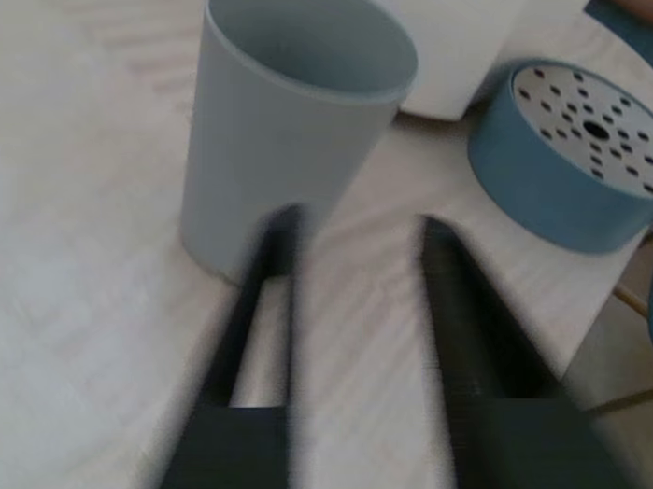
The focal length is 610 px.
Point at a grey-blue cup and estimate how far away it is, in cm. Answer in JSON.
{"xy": [307, 55], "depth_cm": 26.1}
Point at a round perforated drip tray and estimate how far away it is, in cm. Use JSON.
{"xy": [594, 125], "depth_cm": 38.3}
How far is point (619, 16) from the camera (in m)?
1.238
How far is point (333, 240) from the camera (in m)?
0.324
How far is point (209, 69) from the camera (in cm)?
21.1
